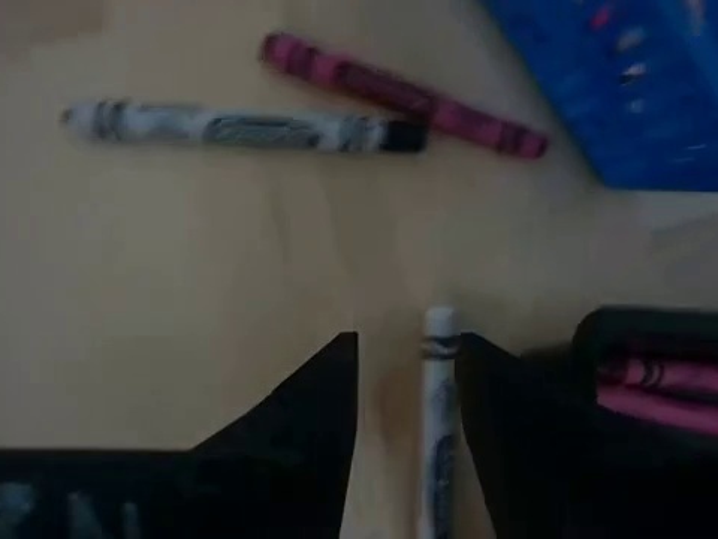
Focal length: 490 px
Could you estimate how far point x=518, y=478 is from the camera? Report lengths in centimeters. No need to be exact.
Approx. 7cm.
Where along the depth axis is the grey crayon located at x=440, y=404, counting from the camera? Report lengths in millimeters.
Approx. 132mm.
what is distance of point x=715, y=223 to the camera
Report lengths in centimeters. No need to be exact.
Approx. 15cm.
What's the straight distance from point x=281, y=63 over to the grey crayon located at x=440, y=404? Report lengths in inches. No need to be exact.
Approx. 4in.
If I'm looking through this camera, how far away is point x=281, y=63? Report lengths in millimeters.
Approx. 132mm.
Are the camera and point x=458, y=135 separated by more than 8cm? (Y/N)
Y.
